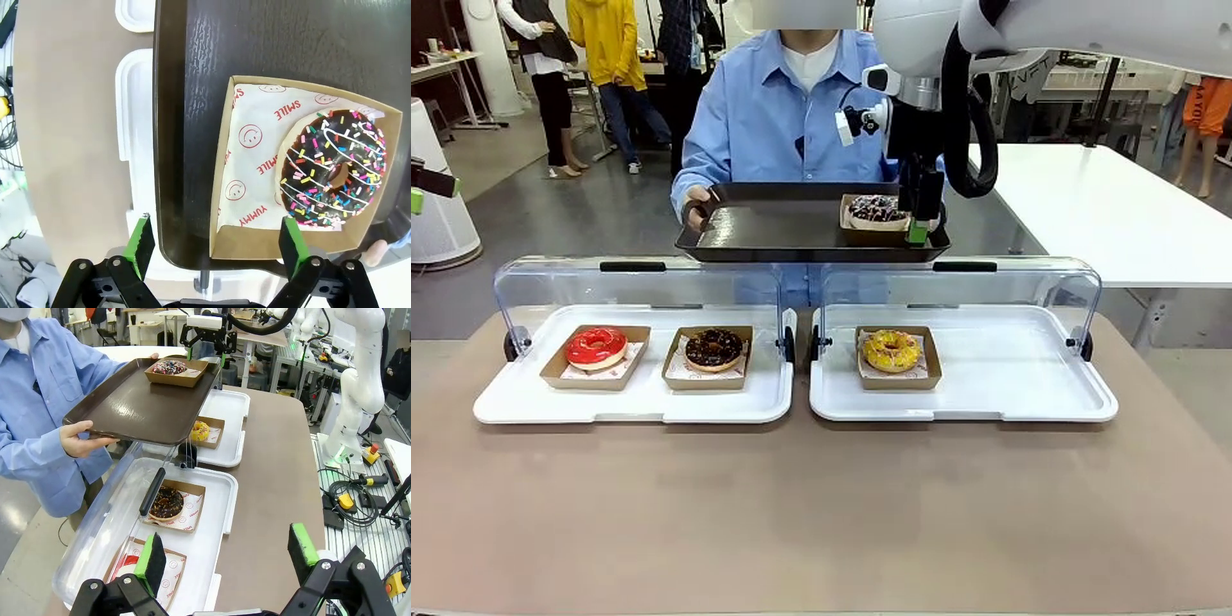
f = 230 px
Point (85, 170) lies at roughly 403 millimeters from the camera.
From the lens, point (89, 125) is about 375 millimeters away.
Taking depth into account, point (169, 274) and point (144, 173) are 240 millimeters apart.
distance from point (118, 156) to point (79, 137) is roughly 83 millimeters
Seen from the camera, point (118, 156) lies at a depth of 396 millimeters.
